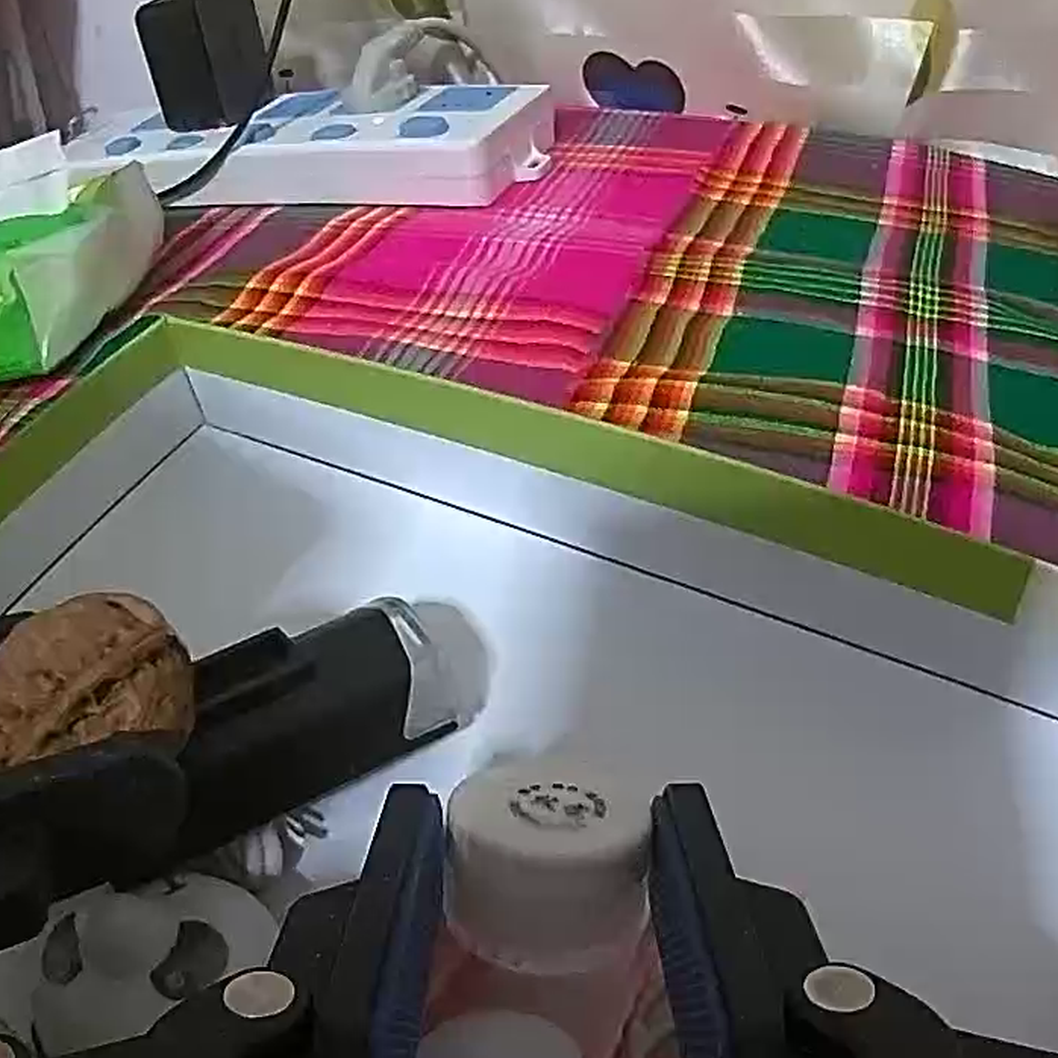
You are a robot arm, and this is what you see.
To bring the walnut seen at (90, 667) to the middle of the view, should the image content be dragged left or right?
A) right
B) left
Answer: A)
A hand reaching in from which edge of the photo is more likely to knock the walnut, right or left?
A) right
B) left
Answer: B)
